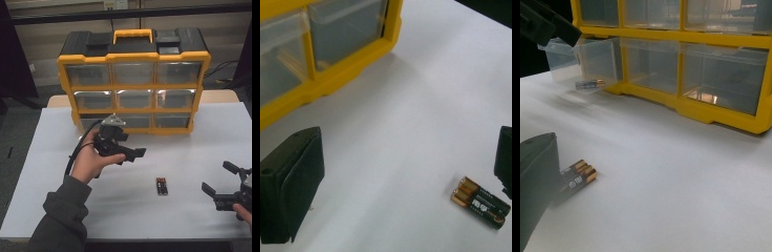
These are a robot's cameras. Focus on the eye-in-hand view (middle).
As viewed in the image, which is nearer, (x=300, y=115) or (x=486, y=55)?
(x=300, y=115)

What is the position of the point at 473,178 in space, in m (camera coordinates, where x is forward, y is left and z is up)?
(0.237, -0.091, -0.054)

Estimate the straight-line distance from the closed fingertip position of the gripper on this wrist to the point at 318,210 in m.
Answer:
0.124

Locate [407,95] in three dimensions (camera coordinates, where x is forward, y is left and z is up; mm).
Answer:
(285, -27, 38)

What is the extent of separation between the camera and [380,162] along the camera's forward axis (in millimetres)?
228

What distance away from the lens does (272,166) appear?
0.067 meters

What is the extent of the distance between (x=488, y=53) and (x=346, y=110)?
0.262 m

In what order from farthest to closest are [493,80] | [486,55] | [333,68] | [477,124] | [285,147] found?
[486,55], [493,80], [477,124], [333,68], [285,147]

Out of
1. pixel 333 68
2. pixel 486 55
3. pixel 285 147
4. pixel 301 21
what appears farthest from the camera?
pixel 486 55

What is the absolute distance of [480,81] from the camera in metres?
0.327

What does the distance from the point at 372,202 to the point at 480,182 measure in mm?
115

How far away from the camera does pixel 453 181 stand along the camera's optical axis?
231mm

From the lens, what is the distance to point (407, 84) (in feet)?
0.976

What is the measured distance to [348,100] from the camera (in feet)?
0.871

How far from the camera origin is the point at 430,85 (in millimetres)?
303

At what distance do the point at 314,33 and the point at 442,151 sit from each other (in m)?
0.174

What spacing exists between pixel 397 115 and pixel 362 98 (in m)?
0.047

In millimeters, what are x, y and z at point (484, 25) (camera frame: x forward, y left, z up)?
(418, -182, 186)

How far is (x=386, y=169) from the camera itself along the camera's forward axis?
0.739 feet

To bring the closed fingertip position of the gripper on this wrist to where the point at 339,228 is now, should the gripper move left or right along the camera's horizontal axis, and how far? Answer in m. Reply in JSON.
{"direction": "left", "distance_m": 0.049}

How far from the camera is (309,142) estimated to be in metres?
0.084

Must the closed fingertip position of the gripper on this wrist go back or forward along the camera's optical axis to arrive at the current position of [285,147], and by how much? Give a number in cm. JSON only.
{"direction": "back", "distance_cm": 3.4}

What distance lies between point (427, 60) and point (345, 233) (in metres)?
0.254

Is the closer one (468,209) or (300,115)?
(468,209)

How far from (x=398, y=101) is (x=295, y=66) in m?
0.122

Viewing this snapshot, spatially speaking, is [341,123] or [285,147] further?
[341,123]

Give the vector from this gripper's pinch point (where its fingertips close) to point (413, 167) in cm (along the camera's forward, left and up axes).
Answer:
(11.9, -1.8, -3.6)
